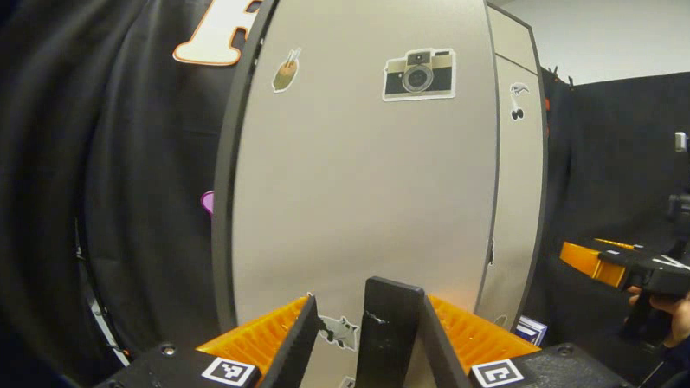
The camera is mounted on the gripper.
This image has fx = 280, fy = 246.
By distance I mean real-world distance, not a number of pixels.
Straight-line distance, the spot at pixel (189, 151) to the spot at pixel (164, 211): 7 inches.
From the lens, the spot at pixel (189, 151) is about 22 inches away.
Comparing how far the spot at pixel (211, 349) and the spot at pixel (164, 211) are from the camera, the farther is the spot at pixel (164, 211).
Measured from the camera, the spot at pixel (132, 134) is 20 inches away.
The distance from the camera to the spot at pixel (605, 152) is 32 inches.
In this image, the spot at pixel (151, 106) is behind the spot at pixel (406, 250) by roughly 14 inches.
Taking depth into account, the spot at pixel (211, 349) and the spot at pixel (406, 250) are 4 inches apart.
